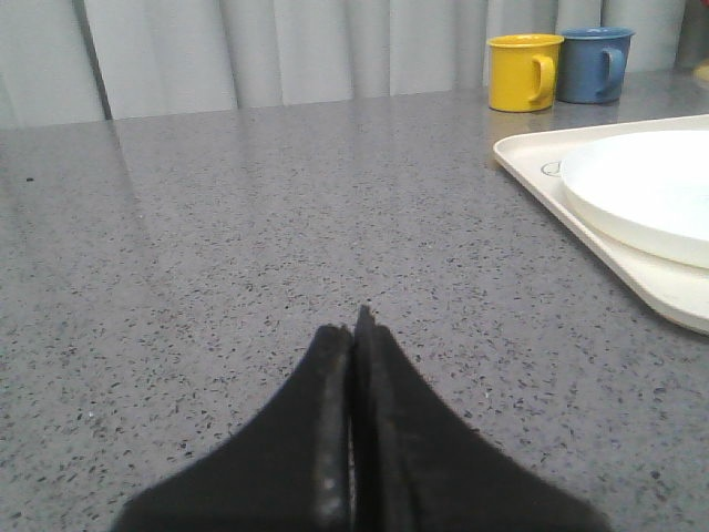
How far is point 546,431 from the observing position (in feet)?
0.625

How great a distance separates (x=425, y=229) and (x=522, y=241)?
58mm

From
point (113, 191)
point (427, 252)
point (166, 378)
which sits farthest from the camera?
point (113, 191)

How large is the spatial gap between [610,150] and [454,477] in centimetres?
38.5

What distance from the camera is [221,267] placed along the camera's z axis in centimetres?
31.4

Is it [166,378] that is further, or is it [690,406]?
[166,378]

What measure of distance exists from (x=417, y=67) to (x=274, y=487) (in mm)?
677

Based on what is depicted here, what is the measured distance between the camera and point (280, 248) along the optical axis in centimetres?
33.1

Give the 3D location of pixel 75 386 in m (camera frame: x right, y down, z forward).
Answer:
(-0.117, 0.061, 0.229)

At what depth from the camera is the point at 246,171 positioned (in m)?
0.466

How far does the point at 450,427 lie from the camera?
7.8cm

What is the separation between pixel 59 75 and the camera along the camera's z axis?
64.1 cm

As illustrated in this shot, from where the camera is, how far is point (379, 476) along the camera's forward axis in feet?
0.251

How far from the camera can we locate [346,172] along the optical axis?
44.9 cm

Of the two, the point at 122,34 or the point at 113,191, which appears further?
the point at 122,34

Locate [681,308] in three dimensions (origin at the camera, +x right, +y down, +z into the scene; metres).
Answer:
(0.135, 0.028, 0.226)

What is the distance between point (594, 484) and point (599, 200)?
0.224 m

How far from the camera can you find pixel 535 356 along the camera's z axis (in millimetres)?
227

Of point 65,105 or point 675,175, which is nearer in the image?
point 675,175

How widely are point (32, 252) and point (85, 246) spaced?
0.033 m

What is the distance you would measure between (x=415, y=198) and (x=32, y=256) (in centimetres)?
25.3

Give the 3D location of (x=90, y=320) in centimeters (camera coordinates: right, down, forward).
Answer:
(-13.3, 4.0, 27.4)

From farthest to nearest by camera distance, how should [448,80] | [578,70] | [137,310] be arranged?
[448,80] → [578,70] → [137,310]
